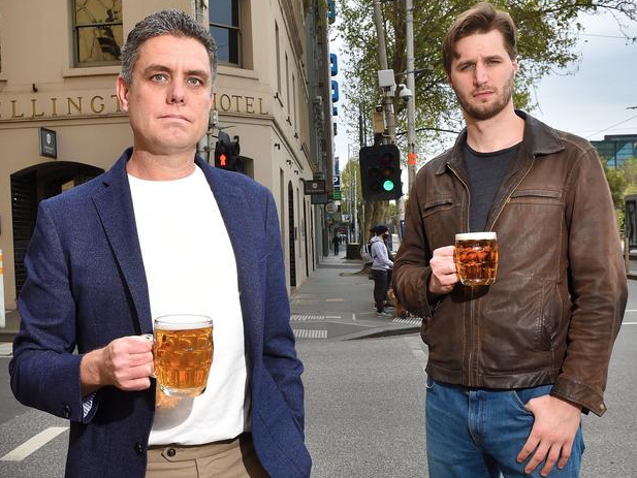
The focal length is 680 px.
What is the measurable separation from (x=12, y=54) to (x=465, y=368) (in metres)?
15.1

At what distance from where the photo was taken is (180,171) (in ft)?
6.39

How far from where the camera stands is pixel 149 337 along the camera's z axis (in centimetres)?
154

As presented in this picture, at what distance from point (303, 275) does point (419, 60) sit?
1160 centimetres

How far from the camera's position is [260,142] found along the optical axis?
51.7 feet

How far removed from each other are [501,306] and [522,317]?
0.07 metres

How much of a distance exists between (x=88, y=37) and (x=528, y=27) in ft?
57.2

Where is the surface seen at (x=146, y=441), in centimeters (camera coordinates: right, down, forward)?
(-44, 52, 174)

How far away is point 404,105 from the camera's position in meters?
29.2

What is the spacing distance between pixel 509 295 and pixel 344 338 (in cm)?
878

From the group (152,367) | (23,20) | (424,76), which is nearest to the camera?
(152,367)

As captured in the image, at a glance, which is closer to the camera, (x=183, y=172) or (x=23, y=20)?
(x=183, y=172)

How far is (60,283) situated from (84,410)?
0.33 m

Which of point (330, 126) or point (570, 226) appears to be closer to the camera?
point (570, 226)

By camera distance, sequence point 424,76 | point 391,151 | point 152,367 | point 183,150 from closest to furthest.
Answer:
point 152,367 → point 183,150 → point 391,151 → point 424,76

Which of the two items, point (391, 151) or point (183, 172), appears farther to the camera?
point (391, 151)

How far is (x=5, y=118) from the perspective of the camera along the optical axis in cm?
1466

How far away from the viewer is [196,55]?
6.27 ft

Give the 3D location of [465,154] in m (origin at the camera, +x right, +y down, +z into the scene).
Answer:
(0.50, -0.29, 2.33)

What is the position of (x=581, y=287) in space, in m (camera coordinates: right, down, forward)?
(0.77, 0.14, 2.00)

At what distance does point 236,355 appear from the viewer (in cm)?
190

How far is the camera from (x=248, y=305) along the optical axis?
6.22 ft

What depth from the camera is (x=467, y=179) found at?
2262 mm
